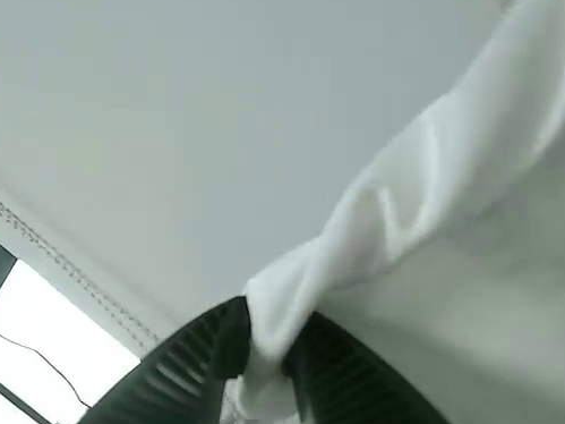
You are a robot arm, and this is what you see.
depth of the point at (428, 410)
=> 0.088 m
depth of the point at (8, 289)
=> 1.452 m
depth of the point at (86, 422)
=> 0.085 m
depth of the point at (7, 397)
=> 1.535 m
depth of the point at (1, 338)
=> 1.497 m
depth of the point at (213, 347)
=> 0.108 m
